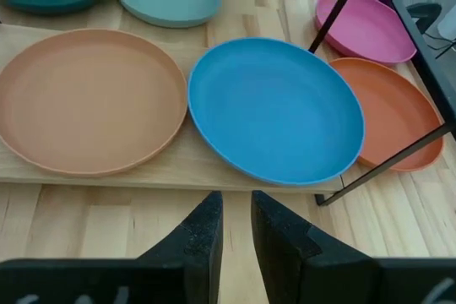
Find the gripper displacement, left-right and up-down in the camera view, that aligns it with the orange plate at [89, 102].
left: 0.141 m, then up: 0.005 m

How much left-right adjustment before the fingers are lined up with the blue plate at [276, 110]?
right: 0.062 m

